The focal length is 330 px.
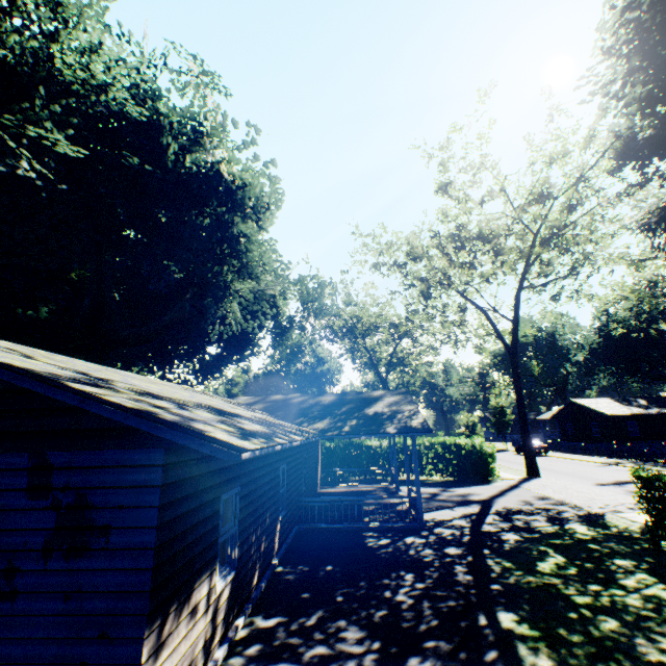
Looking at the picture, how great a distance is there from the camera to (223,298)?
61.0 ft

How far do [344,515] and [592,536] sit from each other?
357 inches

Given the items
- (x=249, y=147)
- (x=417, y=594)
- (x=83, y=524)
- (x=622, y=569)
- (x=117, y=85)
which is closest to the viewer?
(x=83, y=524)

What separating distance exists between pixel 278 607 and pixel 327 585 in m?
1.47

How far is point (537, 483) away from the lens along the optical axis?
2133cm

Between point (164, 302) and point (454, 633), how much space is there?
24263 millimetres

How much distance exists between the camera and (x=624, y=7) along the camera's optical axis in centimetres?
1420

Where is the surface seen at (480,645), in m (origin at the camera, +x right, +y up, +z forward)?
(2.62, -5.56, 5.92)

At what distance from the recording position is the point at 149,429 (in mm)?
4000

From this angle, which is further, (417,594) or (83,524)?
(417,594)

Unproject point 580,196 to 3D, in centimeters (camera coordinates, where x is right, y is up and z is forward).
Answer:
(1723, 954, 2322)

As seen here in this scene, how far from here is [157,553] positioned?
4176 mm

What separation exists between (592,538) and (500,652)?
808 cm

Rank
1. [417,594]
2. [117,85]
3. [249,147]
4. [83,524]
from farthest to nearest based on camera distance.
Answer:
1. [249,147]
2. [117,85]
3. [417,594]
4. [83,524]

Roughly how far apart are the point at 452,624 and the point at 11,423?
841 centimetres

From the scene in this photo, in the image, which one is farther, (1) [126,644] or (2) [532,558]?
(2) [532,558]

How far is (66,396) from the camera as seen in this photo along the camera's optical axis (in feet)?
13.7

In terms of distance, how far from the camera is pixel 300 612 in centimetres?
721

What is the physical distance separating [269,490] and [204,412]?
447 cm

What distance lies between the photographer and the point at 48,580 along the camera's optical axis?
161 inches

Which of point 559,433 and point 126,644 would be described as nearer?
point 126,644

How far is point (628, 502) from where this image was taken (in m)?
15.7

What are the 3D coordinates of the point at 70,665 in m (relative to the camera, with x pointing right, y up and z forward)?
(-3.02, -3.83, 3.83)
